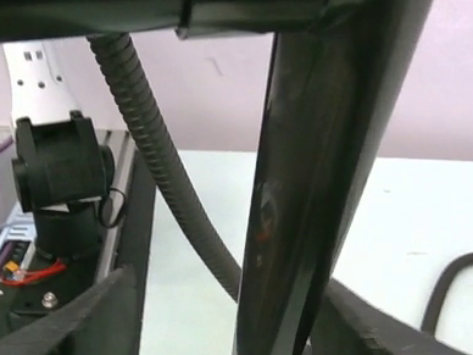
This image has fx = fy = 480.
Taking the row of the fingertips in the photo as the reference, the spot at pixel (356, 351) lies below it.
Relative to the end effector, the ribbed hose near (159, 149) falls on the left.
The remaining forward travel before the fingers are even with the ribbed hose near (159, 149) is 0.057 meters.
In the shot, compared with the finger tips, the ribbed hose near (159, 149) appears higher.
